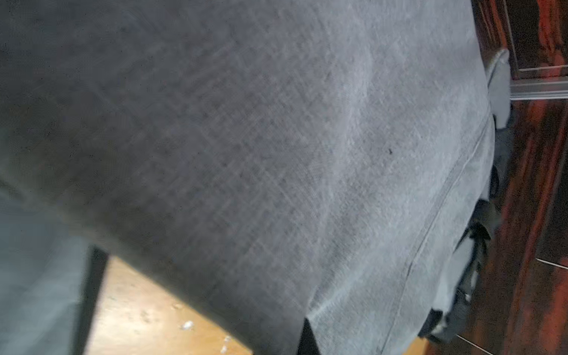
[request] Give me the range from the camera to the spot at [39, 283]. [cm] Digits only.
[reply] 10.4
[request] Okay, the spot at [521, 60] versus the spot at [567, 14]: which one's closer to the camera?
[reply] spot at [567, 14]
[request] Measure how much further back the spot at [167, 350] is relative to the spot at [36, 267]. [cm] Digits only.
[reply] 6.7
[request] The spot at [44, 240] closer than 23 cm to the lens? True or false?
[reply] true
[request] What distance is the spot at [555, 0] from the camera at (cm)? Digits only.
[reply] 40.2
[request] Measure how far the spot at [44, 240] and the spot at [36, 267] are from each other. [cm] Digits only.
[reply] 1.2
